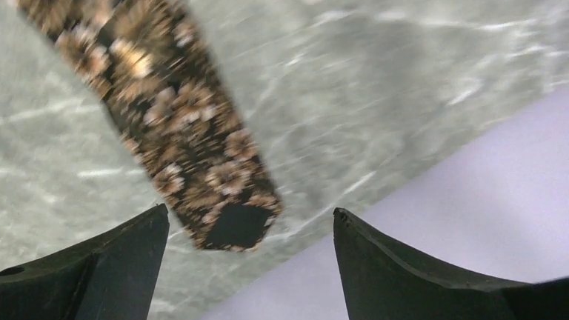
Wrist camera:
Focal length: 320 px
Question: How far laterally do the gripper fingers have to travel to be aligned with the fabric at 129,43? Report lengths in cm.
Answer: The horizontal offset in the image from the tool tip to the fabric at 129,43 is 6.2cm left.

